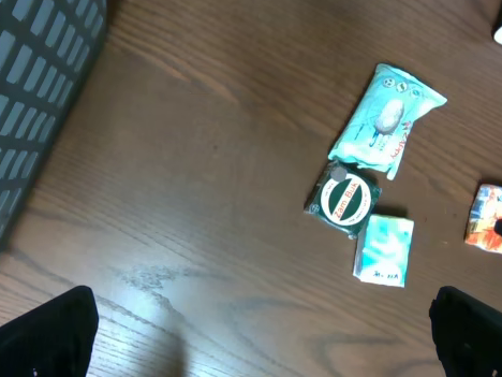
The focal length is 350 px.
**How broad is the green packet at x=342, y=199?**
2.6 inches.

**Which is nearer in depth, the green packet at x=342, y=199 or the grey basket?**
The grey basket.

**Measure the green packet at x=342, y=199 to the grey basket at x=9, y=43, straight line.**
12.3 inches.

